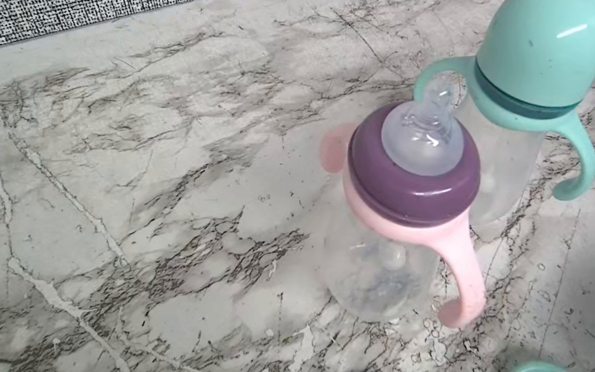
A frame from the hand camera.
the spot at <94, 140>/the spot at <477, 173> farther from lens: spot at <94, 140>
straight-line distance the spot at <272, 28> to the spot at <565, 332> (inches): 14.5
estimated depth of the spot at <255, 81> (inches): 16.2
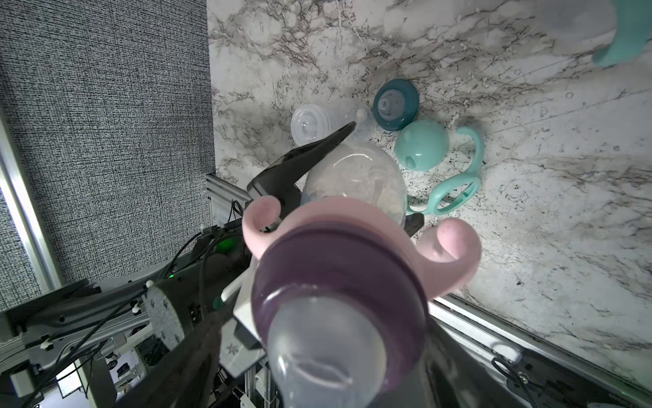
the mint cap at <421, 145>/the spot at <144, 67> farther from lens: spot at <144, 67>
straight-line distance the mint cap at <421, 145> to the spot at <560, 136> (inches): 5.6
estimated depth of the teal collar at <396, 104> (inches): 12.8
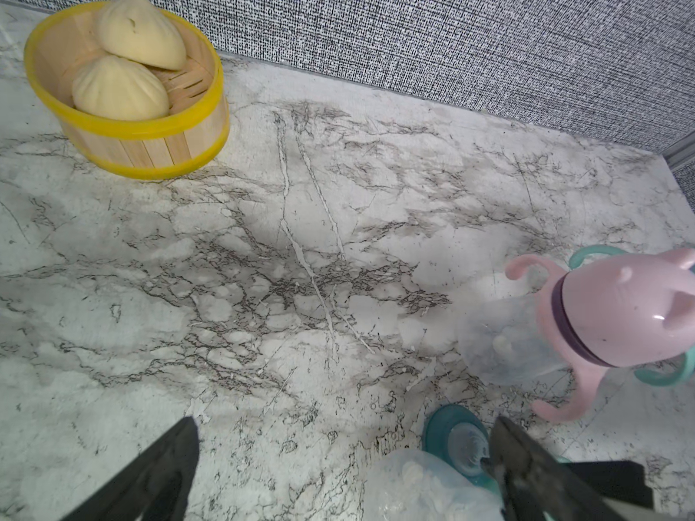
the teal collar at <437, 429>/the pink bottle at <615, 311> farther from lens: teal collar
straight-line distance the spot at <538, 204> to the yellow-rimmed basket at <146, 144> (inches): 19.5
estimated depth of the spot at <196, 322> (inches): 9.9
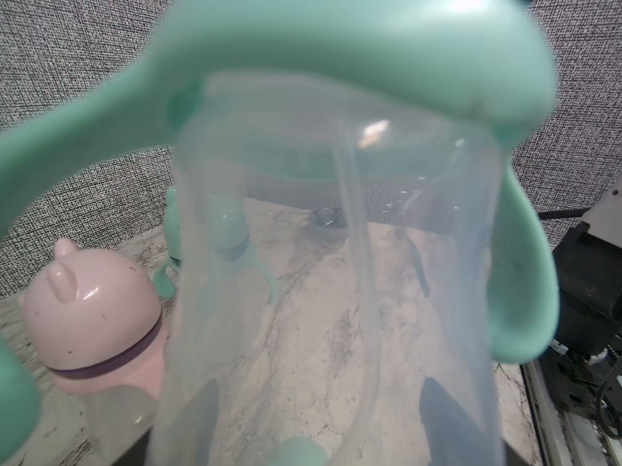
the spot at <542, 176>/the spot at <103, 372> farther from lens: spot at <542, 176>
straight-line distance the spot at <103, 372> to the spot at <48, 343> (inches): 1.4
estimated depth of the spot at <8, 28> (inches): 15.1
